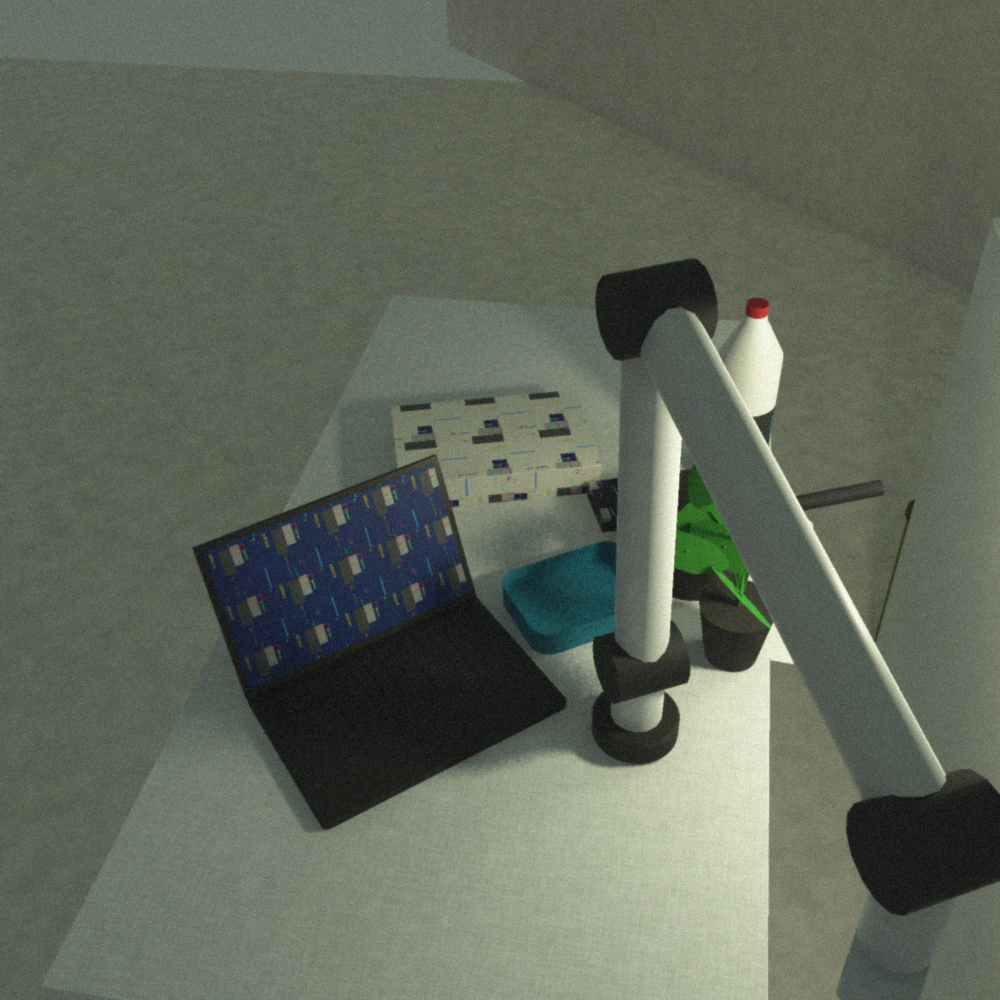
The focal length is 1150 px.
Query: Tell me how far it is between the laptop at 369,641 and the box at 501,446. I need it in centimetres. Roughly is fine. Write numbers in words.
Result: forty-one centimetres
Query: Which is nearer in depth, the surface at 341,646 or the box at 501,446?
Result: the surface at 341,646
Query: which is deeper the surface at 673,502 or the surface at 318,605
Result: the surface at 318,605
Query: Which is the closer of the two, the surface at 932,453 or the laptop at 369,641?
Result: the laptop at 369,641
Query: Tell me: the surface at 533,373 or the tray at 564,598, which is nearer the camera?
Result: the tray at 564,598
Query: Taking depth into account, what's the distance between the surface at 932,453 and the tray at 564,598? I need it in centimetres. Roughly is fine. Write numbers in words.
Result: one hundred centimetres
